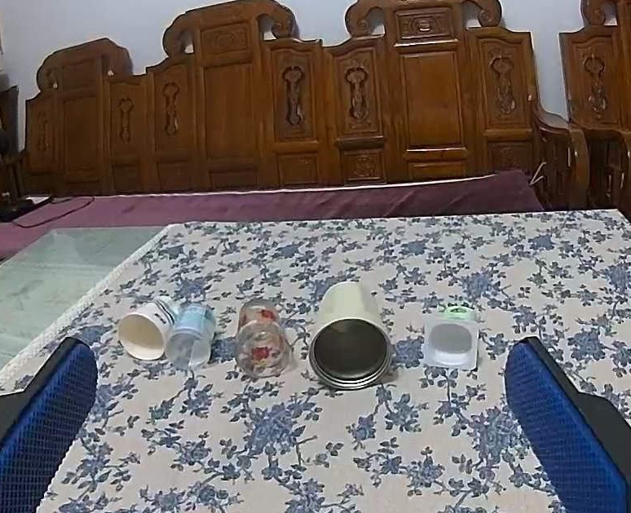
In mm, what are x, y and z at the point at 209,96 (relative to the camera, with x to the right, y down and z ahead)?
(-389, -584, 1752)

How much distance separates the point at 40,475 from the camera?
8.4 centimetres

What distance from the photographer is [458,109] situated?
5.038 feet

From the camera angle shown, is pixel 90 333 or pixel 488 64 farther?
pixel 488 64

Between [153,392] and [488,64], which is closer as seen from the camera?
[153,392]

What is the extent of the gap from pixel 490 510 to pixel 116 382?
46.7 centimetres

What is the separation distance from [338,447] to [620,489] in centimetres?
43.8

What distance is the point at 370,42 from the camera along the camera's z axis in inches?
61.57

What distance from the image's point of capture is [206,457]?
47.7cm

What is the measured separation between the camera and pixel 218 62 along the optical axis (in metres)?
1.71

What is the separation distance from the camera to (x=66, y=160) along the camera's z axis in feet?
6.50

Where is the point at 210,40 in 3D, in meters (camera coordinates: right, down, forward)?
(-0.386, -0.790, 1.697)

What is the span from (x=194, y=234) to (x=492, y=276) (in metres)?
0.63

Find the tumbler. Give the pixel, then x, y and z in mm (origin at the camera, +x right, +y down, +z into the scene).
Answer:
[350, 338], at (39, 90, 549)

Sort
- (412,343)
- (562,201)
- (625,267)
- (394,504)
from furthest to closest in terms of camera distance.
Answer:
(562,201) → (625,267) → (412,343) → (394,504)

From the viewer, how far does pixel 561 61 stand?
1.45 metres

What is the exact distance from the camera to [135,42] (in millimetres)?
1803

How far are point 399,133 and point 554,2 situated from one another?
717mm
